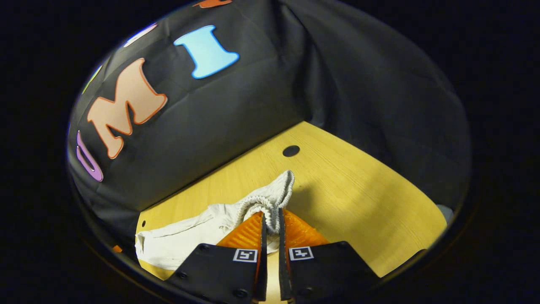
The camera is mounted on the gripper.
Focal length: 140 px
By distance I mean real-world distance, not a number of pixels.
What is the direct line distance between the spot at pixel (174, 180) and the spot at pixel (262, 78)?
52.1 centimetres
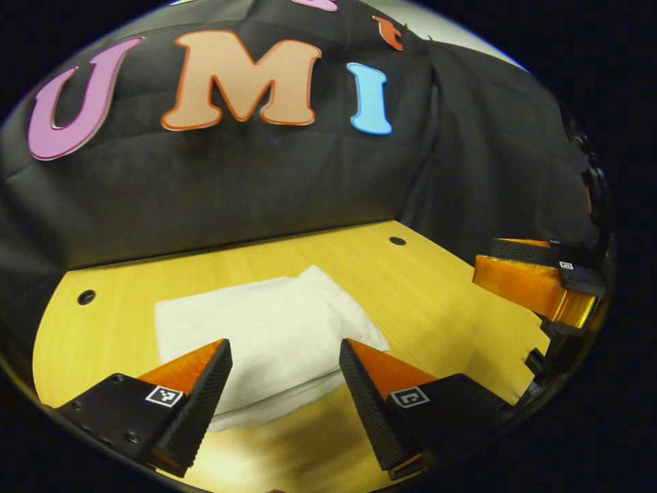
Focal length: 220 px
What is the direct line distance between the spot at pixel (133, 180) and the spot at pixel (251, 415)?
38.8 centimetres
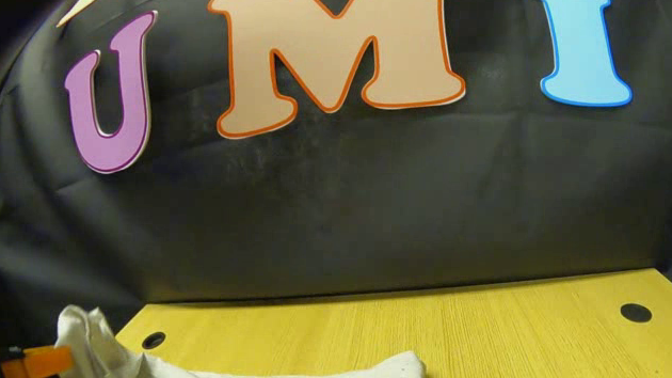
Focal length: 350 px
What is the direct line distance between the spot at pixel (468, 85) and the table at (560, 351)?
40.8 centimetres
